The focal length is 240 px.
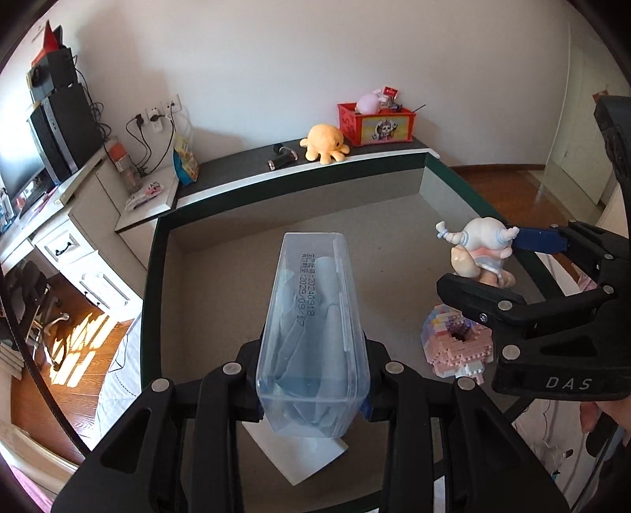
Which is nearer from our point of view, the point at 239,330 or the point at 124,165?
the point at 239,330

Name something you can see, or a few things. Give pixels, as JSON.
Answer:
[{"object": "clear plastic case", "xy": [314, 328]}]

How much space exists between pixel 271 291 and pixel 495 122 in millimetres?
2127

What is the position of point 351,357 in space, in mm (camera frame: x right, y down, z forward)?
(14, 33, 77)

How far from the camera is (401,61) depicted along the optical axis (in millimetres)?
890

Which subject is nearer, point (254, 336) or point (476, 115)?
point (254, 336)

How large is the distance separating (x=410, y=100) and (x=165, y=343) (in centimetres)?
150.4

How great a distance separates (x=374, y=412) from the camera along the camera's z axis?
64 mm

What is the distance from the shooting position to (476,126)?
126.8 centimetres

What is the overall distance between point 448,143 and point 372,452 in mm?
1802

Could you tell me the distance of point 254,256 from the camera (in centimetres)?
21.7

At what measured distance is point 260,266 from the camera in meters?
0.210

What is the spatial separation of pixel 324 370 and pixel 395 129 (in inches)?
47.12

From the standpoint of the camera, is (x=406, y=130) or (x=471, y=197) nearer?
(x=471, y=197)

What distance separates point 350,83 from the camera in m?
0.959

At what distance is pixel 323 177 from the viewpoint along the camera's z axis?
0.216m

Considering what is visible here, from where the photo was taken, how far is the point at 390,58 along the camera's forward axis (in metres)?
0.876

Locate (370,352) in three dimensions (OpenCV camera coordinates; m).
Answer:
(0.024, 0.037, 0.089)
